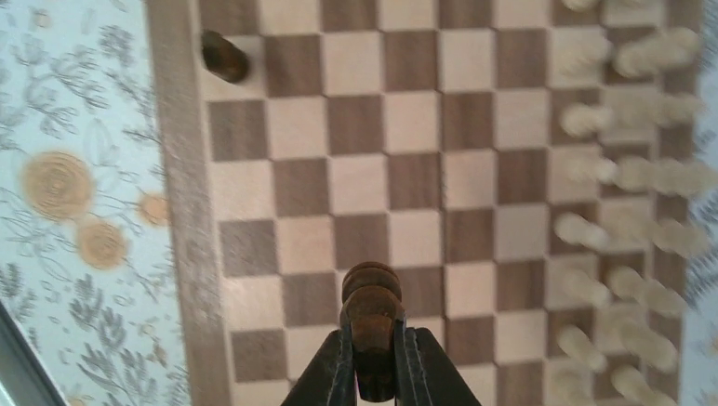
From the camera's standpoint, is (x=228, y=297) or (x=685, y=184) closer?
(x=685, y=184)

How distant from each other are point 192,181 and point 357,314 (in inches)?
5.80

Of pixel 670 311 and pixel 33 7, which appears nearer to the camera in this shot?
pixel 670 311

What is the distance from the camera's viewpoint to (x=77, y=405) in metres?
0.248

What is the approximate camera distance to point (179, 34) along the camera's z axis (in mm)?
200

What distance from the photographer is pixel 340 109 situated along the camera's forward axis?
0.673ft

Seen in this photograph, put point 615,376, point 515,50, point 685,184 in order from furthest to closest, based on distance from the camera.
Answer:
point 615,376, point 515,50, point 685,184

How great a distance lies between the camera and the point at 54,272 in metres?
0.237

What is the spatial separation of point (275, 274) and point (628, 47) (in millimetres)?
217

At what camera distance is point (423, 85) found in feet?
0.671

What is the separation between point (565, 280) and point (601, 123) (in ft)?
0.285

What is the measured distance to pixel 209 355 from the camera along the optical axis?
22.1 cm

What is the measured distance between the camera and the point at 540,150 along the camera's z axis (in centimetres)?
21.0

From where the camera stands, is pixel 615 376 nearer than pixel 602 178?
No

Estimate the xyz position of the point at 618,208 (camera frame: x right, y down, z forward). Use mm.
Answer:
(145, 3, 215)

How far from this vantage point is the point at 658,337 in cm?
19.7

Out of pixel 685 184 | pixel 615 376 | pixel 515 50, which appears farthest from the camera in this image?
pixel 615 376

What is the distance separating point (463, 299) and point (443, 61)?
5.03 inches

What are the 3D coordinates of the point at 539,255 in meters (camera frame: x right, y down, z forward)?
(0.101, 0.029, 0.217)

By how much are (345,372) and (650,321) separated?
0.233m

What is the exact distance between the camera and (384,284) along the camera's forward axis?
0.108 m

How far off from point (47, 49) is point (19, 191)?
0.081 meters

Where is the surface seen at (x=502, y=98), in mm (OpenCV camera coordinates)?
(75, -54, 206)
